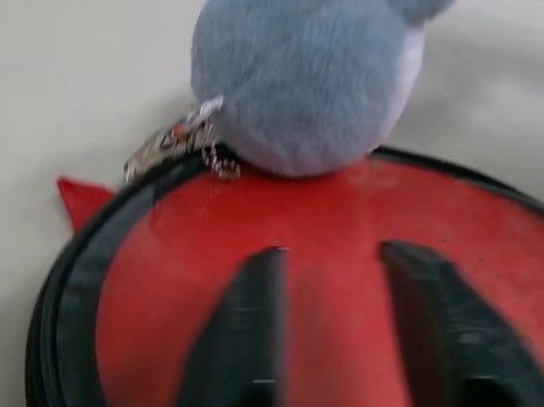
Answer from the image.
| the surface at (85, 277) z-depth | 4.2 in |
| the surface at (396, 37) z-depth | 5.3 in |
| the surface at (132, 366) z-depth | 3.6 in |
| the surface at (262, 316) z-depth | 2.7 in |
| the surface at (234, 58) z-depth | 5.4 in |
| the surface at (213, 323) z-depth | 2.7 in |
